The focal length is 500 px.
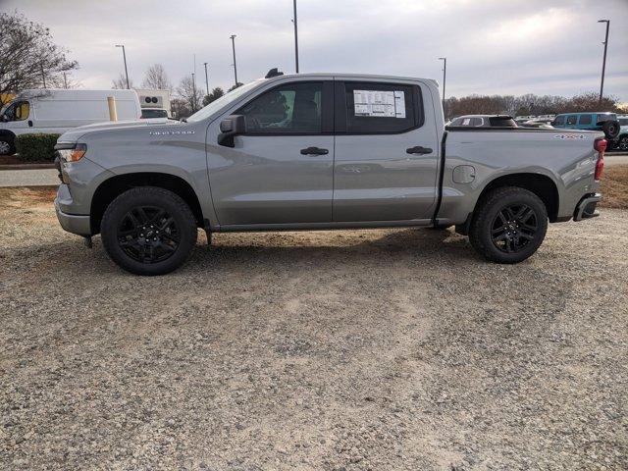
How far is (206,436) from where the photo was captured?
245 centimetres

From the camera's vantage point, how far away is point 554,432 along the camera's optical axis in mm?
2508

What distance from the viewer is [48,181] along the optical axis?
11.2 meters

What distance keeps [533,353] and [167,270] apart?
3210 mm

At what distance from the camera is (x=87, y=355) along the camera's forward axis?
3.22 meters

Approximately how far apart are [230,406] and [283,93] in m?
3.01

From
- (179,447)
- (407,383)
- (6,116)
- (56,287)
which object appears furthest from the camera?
(6,116)

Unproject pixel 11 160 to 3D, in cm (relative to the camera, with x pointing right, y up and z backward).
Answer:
(-955, 237, -1591)

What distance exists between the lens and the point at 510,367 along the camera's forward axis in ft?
10.3

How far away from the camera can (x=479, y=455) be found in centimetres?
234

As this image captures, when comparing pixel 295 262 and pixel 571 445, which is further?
pixel 295 262

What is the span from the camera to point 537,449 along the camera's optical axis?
7.81ft

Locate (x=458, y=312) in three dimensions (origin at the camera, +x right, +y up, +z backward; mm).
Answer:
(1152, -613, -4012)

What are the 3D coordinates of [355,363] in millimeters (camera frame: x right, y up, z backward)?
(262, -805, -3168)

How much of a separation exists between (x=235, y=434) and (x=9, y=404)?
1.25 meters

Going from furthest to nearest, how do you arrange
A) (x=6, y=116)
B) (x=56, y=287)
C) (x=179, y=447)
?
(x=6, y=116), (x=56, y=287), (x=179, y=447)

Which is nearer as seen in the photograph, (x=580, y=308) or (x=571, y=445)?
(x=571, y=445)

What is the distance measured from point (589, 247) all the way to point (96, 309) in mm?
5409

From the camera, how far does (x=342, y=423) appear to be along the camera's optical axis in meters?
2.56

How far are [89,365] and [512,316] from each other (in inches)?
120

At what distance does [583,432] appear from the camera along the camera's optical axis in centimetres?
251

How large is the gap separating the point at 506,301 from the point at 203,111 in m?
3.39

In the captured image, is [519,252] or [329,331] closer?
[329,331]
